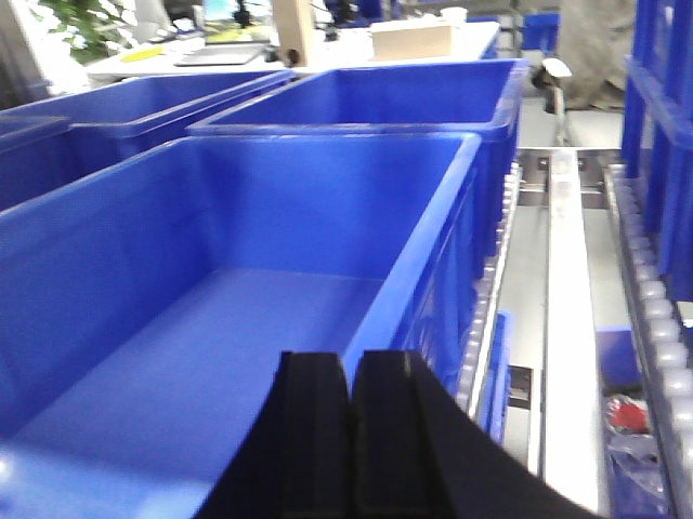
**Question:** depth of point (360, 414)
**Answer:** 9 centimeters

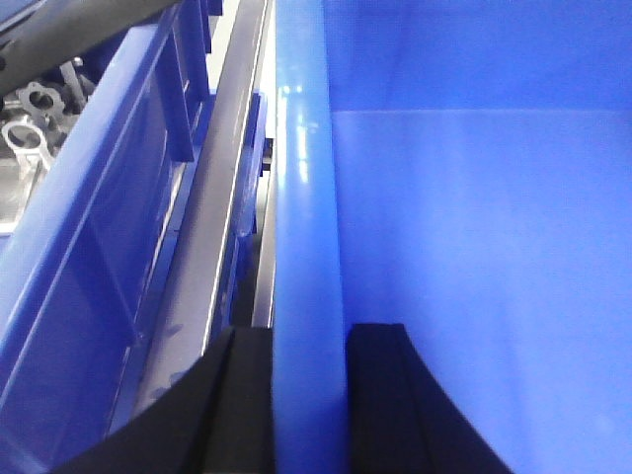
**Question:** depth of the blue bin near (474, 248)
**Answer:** 28 centimeters

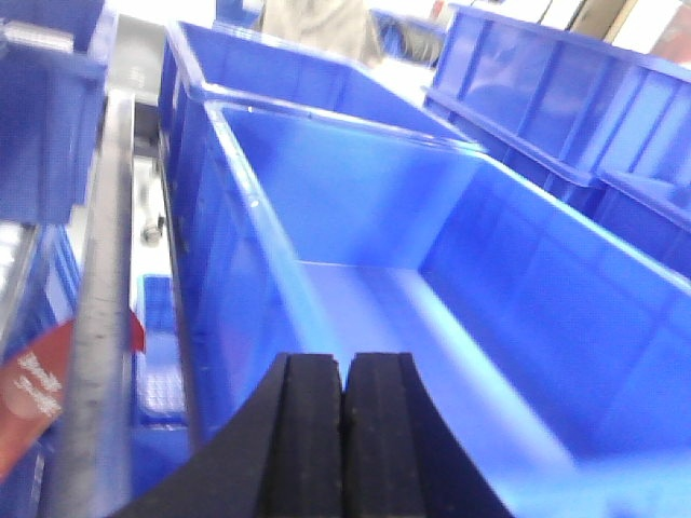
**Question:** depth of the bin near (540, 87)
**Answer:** 77 centimeters

